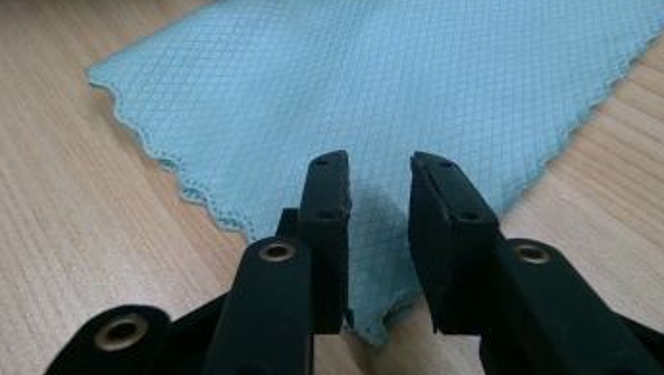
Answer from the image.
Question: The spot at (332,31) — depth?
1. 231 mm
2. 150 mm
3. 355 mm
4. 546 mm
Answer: 2

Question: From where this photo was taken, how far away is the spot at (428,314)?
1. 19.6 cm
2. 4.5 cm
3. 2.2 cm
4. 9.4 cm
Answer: 4

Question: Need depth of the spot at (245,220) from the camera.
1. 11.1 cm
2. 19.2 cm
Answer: 1

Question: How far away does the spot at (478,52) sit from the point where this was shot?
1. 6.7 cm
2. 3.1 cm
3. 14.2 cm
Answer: 3

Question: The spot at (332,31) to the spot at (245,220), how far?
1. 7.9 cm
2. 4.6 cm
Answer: 1

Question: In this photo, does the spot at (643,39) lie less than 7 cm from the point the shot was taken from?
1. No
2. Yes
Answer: 1

